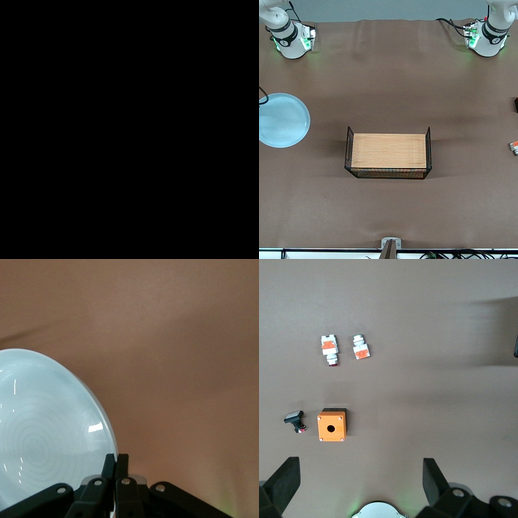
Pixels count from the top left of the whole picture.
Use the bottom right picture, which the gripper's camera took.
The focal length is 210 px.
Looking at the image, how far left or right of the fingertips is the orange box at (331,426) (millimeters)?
To line the gripper up with the orange box at (331,426), it needs to move 112 millimeters left.
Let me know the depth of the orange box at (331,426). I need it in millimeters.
The scene depth at the orange box at (331,426) is 591 millimeters.
